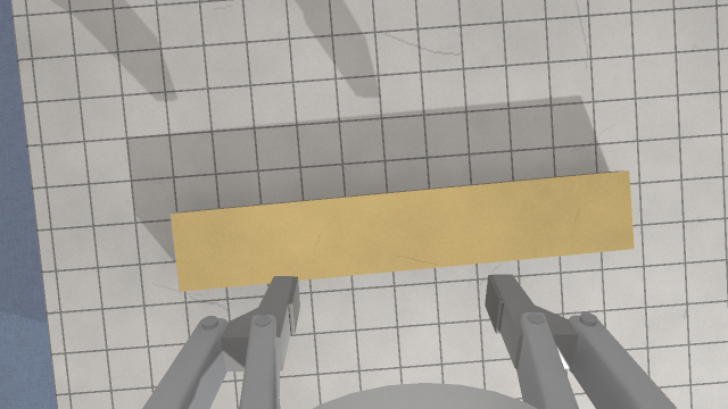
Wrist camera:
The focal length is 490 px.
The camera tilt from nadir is 3°.
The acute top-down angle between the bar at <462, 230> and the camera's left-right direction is 5°.
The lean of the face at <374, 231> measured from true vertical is 90°.
